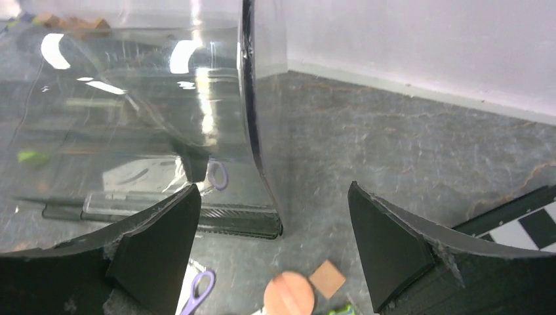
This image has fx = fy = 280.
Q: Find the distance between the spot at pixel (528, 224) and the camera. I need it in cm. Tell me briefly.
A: It's roughly 31.2 cm from the lens.
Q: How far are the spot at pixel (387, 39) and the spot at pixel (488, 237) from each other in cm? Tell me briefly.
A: 26.9 cm
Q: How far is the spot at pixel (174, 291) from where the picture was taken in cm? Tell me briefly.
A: The camera is 11.1 cm from the spot at pixel (174, 291).
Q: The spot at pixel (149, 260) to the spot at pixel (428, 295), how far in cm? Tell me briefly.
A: Best guess: 8.1 cm.
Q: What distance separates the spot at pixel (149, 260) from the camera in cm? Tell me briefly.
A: 9.0 cm, roughly.
